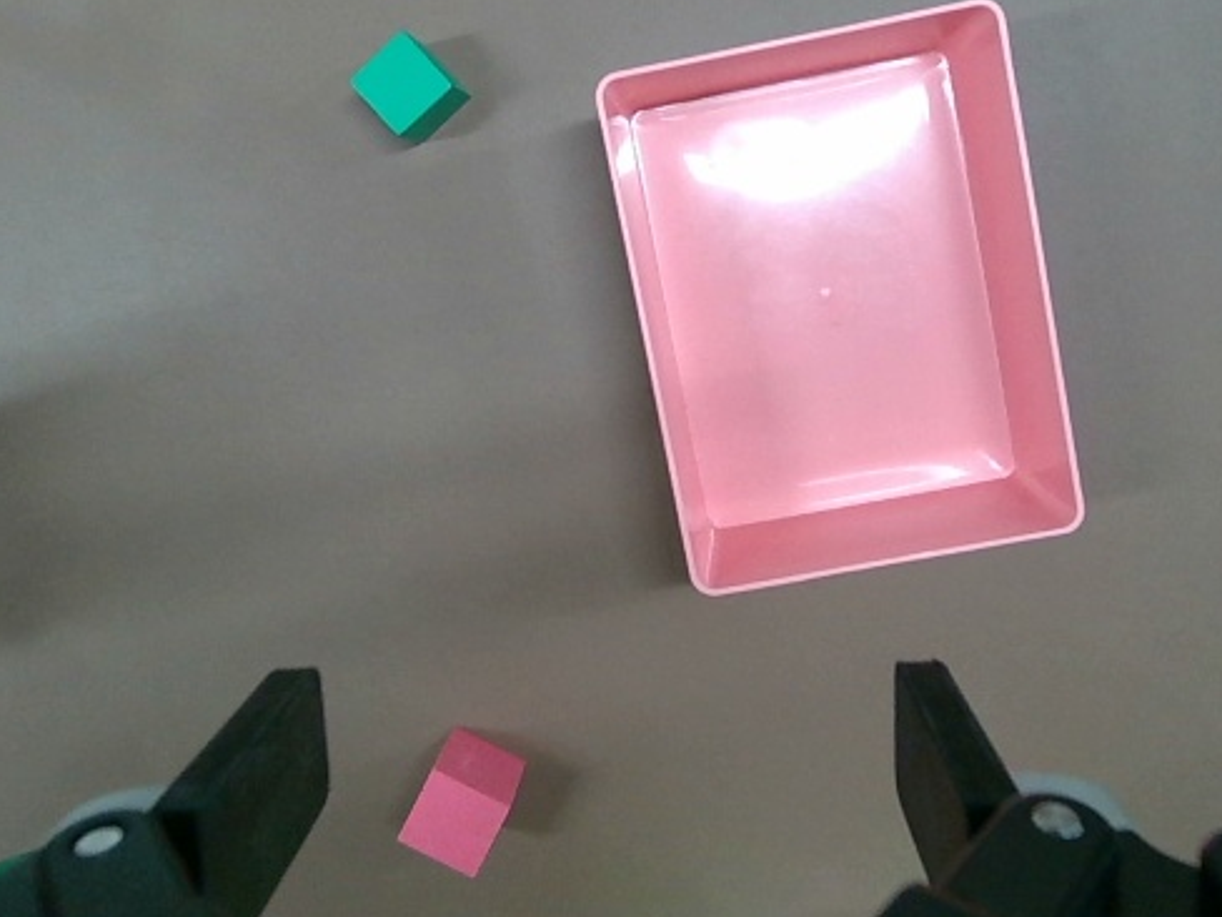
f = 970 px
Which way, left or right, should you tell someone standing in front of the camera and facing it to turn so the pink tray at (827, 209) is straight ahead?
left
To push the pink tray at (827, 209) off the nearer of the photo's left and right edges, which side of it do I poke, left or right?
left
